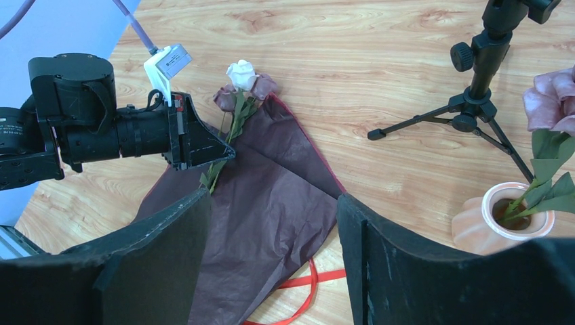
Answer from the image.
Q: How much do the fingers need to go left or right to get in line with the vase?
(a) right: 15.5 cm
(b) left: 15.5 cm
A: (a)
Q: The black tripod right of the gripper?
(a) No
(b) Yes
A: (b)
Q: Along the approach direction, how far must the gripper still advance to reach the black tripod?
(a) 11.8 cm
(b) 17.0 cm
(c) 24.6 cm
(d) 8.1 cm
A: (a)
Q: Does the TCP fall short of the vase after 3 cm along its heading?
(a) No
(b) Yes
A: (a)
